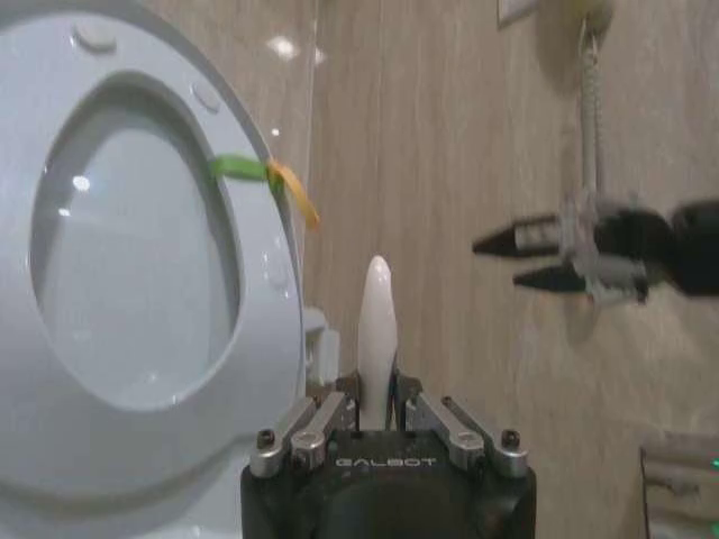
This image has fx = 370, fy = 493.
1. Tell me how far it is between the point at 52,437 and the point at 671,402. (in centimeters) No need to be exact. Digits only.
72
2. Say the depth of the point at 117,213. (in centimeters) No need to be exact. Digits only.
45
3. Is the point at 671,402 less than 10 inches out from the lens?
No
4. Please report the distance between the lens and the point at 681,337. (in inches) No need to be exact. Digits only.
19
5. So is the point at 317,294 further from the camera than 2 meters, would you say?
No
